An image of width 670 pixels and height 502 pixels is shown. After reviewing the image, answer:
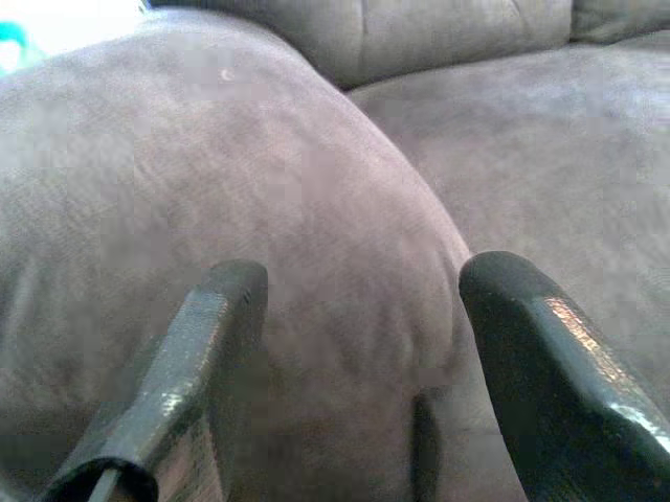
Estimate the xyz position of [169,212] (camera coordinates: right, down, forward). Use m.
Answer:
(-0.052, -0.010, 0.132)

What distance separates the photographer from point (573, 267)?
265mm

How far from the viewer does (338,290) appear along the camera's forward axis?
5.88 inches

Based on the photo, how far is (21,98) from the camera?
14.9 centimetres

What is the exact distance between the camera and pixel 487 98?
0.417 m

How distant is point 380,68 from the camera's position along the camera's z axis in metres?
0.599

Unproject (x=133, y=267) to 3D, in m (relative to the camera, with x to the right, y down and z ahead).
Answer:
(-0.062, 0.007, 0.130)

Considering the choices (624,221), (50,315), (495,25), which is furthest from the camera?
(495,25)

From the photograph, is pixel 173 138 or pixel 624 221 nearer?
pixel 173 138

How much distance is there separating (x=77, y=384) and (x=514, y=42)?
0.707 metres

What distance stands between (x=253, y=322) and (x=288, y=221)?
57 millimetres

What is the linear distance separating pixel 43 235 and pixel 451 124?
13.52 inches

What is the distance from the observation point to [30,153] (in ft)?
0.425

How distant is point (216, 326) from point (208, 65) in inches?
5.90

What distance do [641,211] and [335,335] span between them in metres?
0.249

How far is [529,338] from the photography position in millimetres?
69

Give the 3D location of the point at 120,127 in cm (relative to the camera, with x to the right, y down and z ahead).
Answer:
(-7.0, -3.9, 13.8)

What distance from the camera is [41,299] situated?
12.6 cm

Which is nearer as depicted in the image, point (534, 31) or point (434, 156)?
point (434, 156)

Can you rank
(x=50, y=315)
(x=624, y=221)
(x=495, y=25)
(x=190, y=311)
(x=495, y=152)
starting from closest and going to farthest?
(x=190, y=311)
(x=50, y=315)
(x=624, y=221)
(x=495, y=152)
(x=495, y=25)

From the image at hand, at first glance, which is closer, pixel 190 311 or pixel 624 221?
pixel 190 311

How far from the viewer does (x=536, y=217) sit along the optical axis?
28.7 centimetres

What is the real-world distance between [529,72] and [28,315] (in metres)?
0.492
